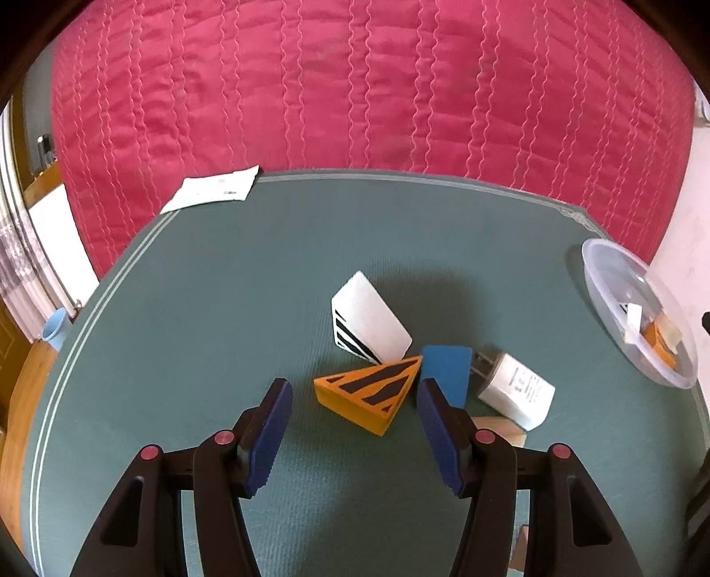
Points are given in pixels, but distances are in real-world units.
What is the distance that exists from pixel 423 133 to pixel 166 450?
488mm

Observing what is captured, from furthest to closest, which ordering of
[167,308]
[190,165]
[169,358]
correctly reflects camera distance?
[190,165], [167,308], [169,358]

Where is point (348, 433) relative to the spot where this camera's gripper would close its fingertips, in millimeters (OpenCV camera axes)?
(-4, 31, 8)

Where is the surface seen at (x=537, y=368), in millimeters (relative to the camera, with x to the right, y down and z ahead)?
(131, 41, 165)

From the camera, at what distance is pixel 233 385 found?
155 millimetres

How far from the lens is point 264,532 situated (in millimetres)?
98

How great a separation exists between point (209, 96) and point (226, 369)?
426mm

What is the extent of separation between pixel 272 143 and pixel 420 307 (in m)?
0.358

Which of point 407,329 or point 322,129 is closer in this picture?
point 407,329

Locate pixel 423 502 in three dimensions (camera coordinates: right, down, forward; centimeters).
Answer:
(3.4, 9.7, 11.2)

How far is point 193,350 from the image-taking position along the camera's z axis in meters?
0.170

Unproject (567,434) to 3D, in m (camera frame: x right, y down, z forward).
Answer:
(0.140, 0.082, 0.128)

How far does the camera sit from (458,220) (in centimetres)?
29.7

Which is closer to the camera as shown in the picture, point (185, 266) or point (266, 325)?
point (266, 325)

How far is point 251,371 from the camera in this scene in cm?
16.2

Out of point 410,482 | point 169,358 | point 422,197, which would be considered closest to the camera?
point 410,482

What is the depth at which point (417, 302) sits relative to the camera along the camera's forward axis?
205 millimetres

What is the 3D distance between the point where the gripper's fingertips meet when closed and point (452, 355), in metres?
0.056

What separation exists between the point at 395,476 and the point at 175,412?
137 millimetres

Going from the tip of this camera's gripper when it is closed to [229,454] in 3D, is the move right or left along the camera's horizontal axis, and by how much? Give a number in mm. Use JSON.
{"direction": "left", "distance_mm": 37}

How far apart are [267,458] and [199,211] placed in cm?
35.0

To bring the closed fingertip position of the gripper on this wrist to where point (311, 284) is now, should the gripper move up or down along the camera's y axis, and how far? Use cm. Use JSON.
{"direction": "up", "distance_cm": 5.6}

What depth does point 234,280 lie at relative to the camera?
8.60 inches

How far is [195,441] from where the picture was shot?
0.416 feet

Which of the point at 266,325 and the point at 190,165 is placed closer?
the point at 266,325

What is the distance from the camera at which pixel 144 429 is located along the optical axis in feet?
0.411

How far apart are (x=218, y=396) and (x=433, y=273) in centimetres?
19.2
